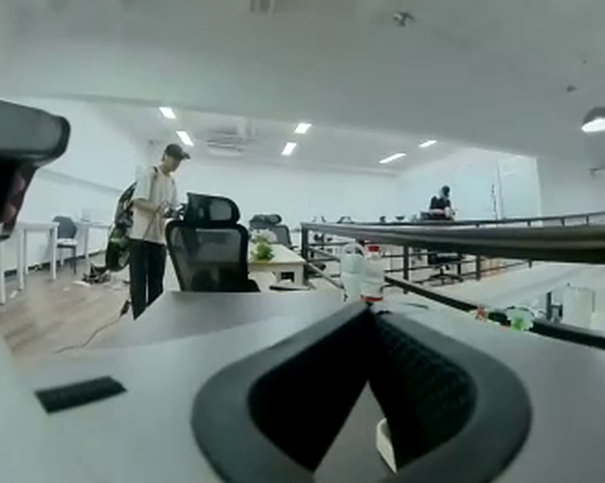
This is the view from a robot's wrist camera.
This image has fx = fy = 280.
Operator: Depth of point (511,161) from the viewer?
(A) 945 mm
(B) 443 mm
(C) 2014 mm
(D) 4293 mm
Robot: (D)
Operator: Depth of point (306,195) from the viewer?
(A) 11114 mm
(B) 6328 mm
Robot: (B)
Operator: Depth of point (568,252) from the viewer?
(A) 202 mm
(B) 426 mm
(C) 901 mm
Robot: (B)
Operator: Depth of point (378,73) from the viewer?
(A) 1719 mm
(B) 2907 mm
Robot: (B)
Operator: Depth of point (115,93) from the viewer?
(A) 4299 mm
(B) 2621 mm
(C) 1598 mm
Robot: (B)
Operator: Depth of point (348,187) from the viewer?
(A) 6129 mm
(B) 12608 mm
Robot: (A)
